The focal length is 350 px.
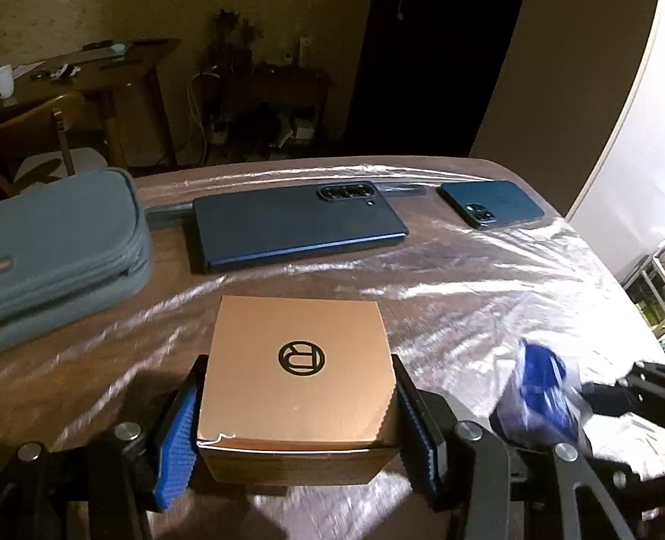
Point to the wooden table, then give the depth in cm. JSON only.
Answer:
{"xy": [499, 308], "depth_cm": 24.9}

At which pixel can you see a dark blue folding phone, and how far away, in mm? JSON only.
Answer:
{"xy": [294, 228], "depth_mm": 239}

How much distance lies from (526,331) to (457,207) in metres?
0.142

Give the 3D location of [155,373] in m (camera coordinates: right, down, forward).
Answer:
(-0.092, 0.055, 0.161)

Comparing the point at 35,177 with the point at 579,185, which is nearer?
the point at 579,185

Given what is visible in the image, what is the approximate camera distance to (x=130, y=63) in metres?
0.904

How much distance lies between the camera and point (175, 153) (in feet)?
5.310

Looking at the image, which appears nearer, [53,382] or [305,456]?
[305,456]

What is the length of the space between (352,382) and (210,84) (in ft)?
4.865

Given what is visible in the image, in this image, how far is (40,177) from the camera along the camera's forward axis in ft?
2.806

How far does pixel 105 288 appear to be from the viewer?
17.0cm

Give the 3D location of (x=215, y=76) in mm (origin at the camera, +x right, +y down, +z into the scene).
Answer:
(-458, -802, 1222)

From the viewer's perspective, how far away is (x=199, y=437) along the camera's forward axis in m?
0.076

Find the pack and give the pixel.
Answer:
(536, 393)

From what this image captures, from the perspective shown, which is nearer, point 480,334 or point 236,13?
point 480,334

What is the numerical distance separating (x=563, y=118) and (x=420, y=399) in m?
0.708

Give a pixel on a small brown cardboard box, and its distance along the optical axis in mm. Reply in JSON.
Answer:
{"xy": [297, 376], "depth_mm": 92}

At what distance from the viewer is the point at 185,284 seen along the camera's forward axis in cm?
20.5

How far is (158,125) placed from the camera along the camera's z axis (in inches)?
58.10

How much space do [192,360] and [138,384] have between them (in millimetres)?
33

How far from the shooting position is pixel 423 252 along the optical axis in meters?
0.272

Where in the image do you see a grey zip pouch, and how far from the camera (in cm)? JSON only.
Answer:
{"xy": [20, 268], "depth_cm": 13.6}
